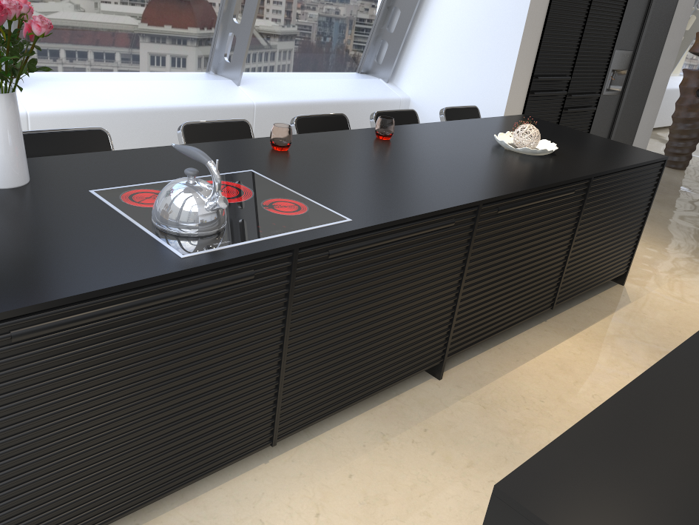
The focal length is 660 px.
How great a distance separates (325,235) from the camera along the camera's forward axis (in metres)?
2.03

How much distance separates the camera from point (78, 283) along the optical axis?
156 cm

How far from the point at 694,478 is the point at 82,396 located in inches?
54.1

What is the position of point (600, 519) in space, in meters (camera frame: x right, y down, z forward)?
(0.41, 0.42, 1.08)

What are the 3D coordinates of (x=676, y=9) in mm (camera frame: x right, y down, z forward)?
(3195, -2472, 6389)

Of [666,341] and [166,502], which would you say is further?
[666,341]

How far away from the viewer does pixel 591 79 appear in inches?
229

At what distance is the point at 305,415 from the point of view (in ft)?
7.66

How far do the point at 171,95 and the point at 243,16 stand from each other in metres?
0.79

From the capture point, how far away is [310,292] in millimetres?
2080

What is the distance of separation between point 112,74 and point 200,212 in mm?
3005

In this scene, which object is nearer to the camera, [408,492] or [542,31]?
[408,492]

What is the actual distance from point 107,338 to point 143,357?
5.1 inches

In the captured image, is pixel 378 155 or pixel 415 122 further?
pixel 415 122

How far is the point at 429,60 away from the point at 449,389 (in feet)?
11.5

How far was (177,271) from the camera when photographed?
168cm

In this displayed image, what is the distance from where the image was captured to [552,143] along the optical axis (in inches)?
140

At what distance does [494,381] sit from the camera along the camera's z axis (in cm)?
298

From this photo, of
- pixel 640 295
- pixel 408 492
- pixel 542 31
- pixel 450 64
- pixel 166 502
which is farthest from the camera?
pixel 450 64

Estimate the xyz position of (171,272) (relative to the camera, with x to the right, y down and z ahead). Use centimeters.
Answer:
(-45, 3, 167)

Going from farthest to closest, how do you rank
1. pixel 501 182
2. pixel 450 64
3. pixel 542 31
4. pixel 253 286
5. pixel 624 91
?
pixel 624 91 > pixel 450 64 > pixel 542 31 > pixel 501 182 > pixel 253 286

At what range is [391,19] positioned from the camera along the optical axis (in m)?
5.75

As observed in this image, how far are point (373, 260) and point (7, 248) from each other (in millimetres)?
1123
